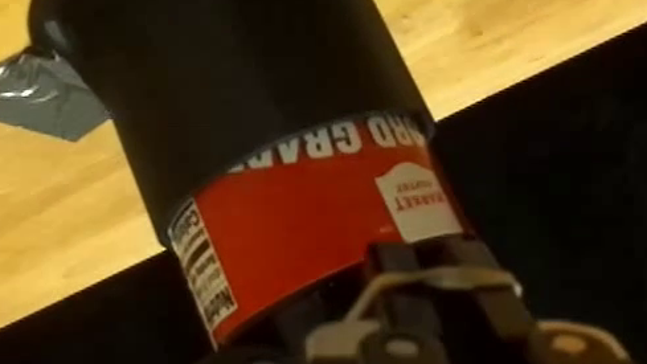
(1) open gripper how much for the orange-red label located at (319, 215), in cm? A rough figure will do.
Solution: 3 cm or so.
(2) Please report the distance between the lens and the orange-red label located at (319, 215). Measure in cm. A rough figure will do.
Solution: It's 23 cm away.
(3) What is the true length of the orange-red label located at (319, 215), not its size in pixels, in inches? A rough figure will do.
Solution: I'd put the orange-red label located at (319, 215) at 3 in.
